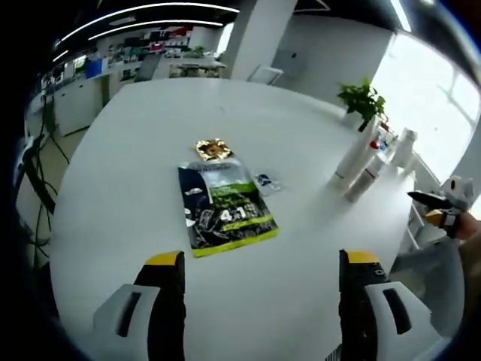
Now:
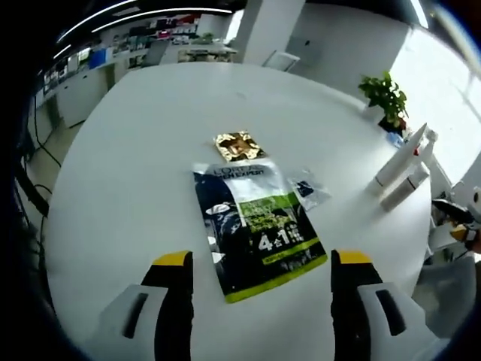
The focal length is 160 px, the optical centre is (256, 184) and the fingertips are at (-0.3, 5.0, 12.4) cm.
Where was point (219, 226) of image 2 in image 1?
[193, 202]
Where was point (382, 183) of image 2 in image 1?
[342, 175]
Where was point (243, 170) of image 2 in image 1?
[215, 166]
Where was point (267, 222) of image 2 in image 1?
[229, 201]
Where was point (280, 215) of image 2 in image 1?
[240, 197]
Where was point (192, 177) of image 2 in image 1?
[176, 171]
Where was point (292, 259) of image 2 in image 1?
[247, 229]
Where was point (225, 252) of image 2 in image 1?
[196, 220]
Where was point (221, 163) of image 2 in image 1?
[199, 161]
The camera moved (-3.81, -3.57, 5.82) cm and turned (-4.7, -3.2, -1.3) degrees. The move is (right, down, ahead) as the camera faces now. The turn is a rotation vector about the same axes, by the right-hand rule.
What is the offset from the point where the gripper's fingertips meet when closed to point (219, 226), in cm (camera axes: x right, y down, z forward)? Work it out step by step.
Same point in image 1: (193, 202)
Lens distortion: small
Corrected for the turn = (193, 202) rotated by (4.7, 3.2, 1.3) degrees = (203, 187)
Disparity in y = 187 - 226 = -39 px
Pixels from centre = 187 - 184 = 3 px
Depth = (focal length * move down - pixels from centre * move ahead) / disparity = (160 * (-3.57) - 3 * 5.82) / (-39) = (-571.2 - 17.46) / (-39) = -588.66 / (-39) = 15.1 cm
Right of the camera ~ -3.7 cm
Down from the camera ~ 4.1 cm
Offset = (right, down, depth) - fingertips = (-3.7, 4.1, 15.1) - (-0.3, 5.0, 12.4) = (-3.4, -0.9, 2.7) cm
Would closing now pinch that exact spot? no
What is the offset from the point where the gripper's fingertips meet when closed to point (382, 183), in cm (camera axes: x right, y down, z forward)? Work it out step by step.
Same point in image 1: (342, 175)
Lens distortion: too large to triangulate
Depth by eye ~ 22.5 cm
Right of the camera ~ 23.1 cm
Down from the camera ~ -0.3 cm
Offset = (right, down, depth) - fingertips = (23.1, -0.3, 22.5) - (-0.3, 5.0, 12.4) = (23.4, -5.3, 10.1) cm
Would closing now pinch that exact spot? no
